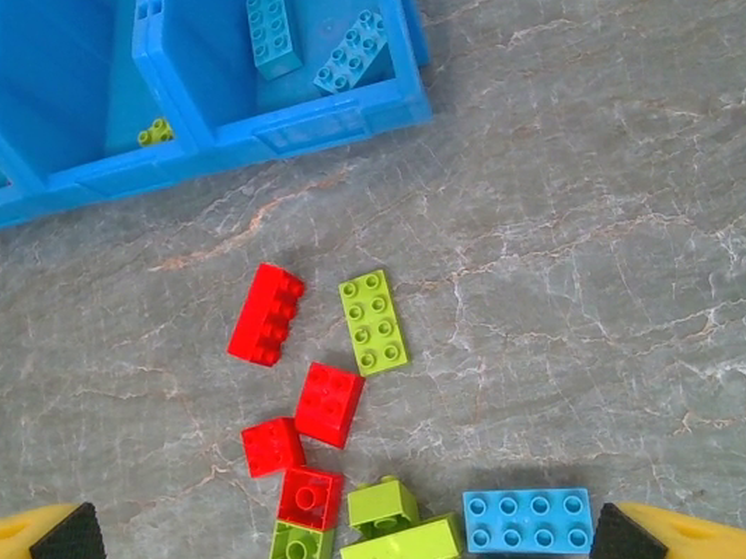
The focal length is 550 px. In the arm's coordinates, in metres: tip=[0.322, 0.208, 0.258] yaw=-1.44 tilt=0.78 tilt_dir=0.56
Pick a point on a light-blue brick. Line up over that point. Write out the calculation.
Light-blue brick: pixel (508, 521)
Where the gripper would land: (508, 477)
Gap right in the picture: about 0.001 m
Gap up in the picture: about -0.021 m
Picture right, in the arm's axes = (cos(yaw), sin(yaw)) = (cos(-1.44), sin(-1.44)) = (0.130, -0.991)
Picture up, in the arm's axes = (-sin(yaw), cos(yaw)) = (0.991, 0.130)
Move = gap right * picture right + gap up * picture up = 0.001 * (0.130, -0.991) + (-0.021) * (0.991, 0.130) = (-0.021, -0.004) m
Target = tip + move = (0.322, 0.208) + (-0.021, -0.004) = (0.301, 0.204) m
Length of the move = sqrt((-0.021)^2 + (-0.004)^2) = 0.021 m
Lined up before the move (within 0.02 m)? 0.021 >= 0.02, so no
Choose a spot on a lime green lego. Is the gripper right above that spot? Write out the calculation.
Lime green lego: pixel (376, 339)
Where the gripper would land: (508, 477)
Gap right in the picture: about -0.073 m
Gap up in the picture: about 0.084 m
Picture right, in the arm's axes = (cos(yaw), sin(yaw)) = (cos(-1.44), sin(-1.44)) = (0.130, -0.991)
Picture up, in the arm's axes = (-sin(yaw), cos(yaw)) = (0.991, 0.130)
Move = gap right * picture right + gap up * picture up = -0.073 * (0.130, -0.991) + 0.084 * (0.991, 0.130) = (0.074, 0.083) m
Target = tip + move = (0.322, 0.208) + (0.074, 0.083) = (0.396, 0.291) m
Length of the move = sqrt(0.074^2 + 0.083^2) = 0.111 m
Lined up (within 0.02 m)? 0.111 >= 0.02, so no
